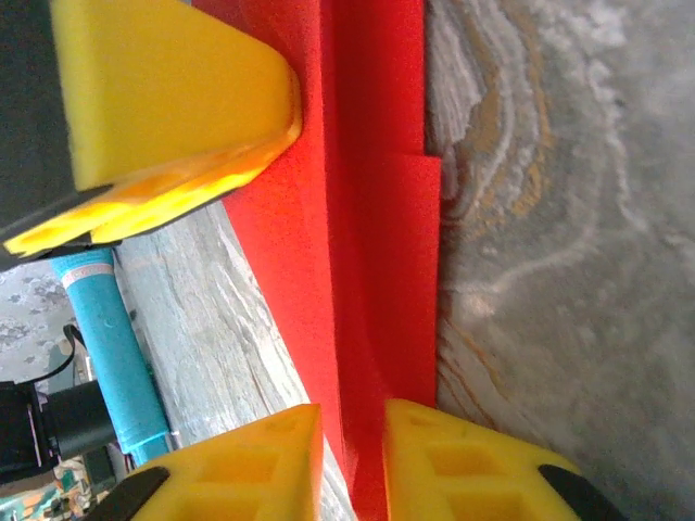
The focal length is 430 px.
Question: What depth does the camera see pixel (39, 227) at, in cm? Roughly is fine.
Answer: 7 cm

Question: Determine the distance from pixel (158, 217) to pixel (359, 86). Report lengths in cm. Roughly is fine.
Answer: 6 cm

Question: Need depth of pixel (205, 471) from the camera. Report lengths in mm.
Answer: 66 mm

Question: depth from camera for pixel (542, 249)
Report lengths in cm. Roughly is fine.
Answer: 7 cm

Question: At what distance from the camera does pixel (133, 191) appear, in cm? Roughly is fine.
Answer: 8 cm

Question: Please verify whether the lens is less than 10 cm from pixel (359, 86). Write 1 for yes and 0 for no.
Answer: 1

